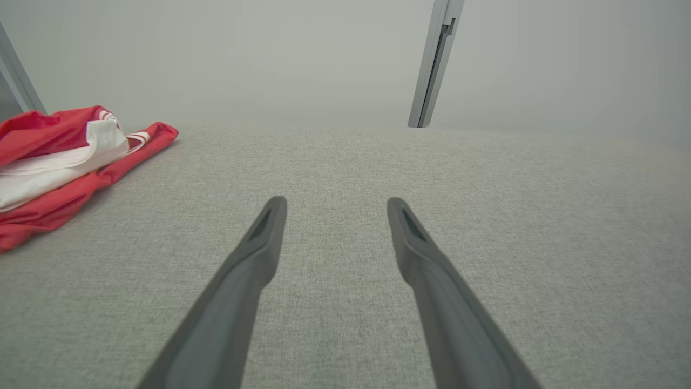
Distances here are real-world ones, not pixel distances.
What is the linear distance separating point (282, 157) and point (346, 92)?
0.42m

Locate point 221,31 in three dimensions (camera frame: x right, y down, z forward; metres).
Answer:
(-0.274, -0.348, 0.577)

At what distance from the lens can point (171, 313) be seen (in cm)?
16.0

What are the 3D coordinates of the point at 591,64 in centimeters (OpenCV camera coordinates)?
(63.6, -31.7, 64.4)

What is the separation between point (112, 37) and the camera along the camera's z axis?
1.877ft

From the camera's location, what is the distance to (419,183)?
0.28 m

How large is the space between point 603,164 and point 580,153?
0.104ft

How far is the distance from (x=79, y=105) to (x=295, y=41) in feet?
1.98

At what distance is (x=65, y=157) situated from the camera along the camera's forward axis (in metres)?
0.24

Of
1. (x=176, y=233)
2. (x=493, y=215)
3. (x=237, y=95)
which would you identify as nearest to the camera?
(x=176, y=233)

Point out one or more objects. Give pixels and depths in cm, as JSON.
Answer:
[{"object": "red cloth", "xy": [60, 162], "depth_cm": 23.1}]

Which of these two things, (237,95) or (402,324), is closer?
(402,324)

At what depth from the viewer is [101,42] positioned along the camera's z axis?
0.58 metres

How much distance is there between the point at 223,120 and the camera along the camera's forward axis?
70.3 centimetres

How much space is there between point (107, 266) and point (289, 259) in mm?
130

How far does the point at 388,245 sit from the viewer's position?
20.8 cm

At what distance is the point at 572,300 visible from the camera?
0.18 metres

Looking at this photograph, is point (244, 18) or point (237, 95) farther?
point (237, 95)
